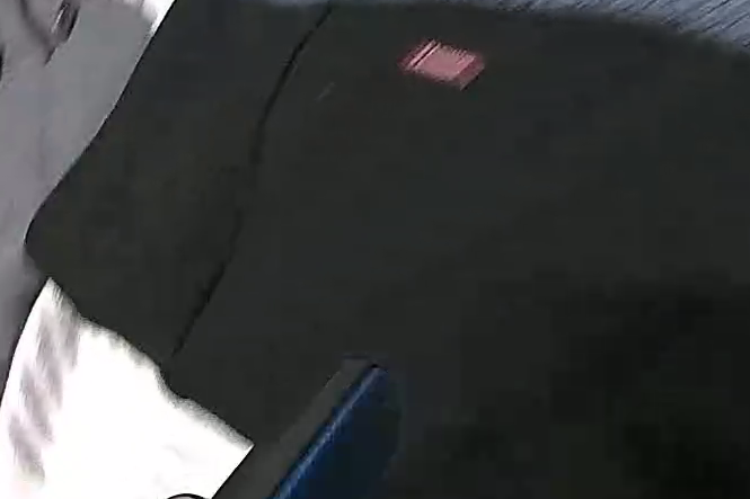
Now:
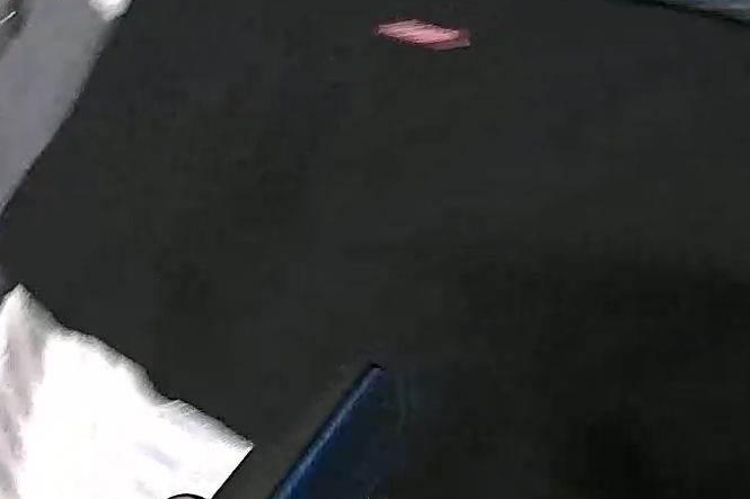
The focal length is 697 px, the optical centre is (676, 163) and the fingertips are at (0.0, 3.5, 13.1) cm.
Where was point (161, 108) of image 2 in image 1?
[191, 118]
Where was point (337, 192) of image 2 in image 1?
[352, 213]
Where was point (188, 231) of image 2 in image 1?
[210, 240]
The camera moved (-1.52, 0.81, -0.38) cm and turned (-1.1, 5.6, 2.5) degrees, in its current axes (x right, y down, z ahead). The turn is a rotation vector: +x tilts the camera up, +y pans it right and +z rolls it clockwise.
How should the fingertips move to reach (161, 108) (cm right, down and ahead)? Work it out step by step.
In image 1: (191, 118)
Lens distortion: too large to triangulate
Depth ≈ 21.2 cm
Right of the camera ≈ -19.6 cm
Down from the camera ≈ -2.1 cm
From the fingertips = (right, down, depth) − fingertips = (-19.6, -2.1, 21.2) − (0.0, 3.5, 13.1) = (-19.6, -5.6, 8.1) cm
Between the fingers? no
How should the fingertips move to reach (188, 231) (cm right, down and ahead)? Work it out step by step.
In image 1: (210, 240)
Lens distortion: too large to triangulate
Depth ≈ 19.5 cm
Right of the camera ≈ -16.7 cm
Down from the camera ≈ 2.3 cm
From the fingertips = (right, down, depth) − fingertips = (-16.7, 2.3, 19.5) − (0.0, 3.5, 13.1) = (-16.7, -1.2, 6.4) cm
Between the fingers? no
